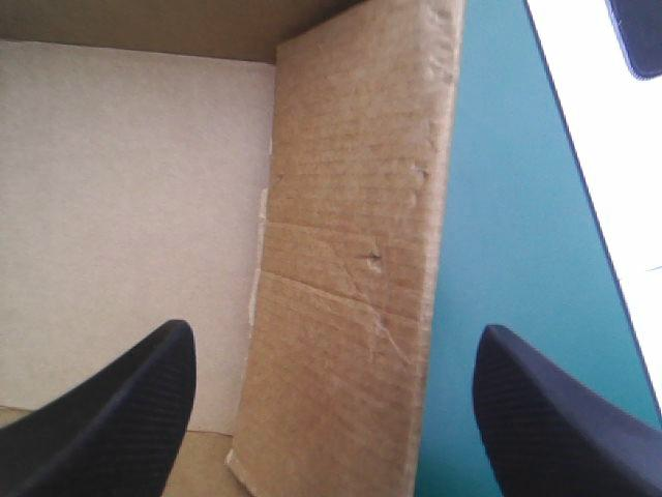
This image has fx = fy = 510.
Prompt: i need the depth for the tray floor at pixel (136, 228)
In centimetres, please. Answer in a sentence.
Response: The tray floor at pixel (136, 228) appears at a camera distance of 25.0 centimetres.

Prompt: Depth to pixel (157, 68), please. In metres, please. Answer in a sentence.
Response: The depth of pixel (157, 68) is 0.250 metres.

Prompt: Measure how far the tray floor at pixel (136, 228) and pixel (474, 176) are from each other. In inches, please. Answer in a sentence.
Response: As the crow flies, the tray floor at pixel (136, 228) to pixel (474, 176) is 6.6 inches.

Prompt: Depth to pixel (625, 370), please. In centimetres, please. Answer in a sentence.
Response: Pixel (625, 370) appears at a camera distance of 24.6 centimetres.

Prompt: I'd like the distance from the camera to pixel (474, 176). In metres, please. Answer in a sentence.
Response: From where the picture was taken, pixel (474, 176) is about 0.253 metres away.

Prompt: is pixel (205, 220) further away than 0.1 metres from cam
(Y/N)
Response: Y

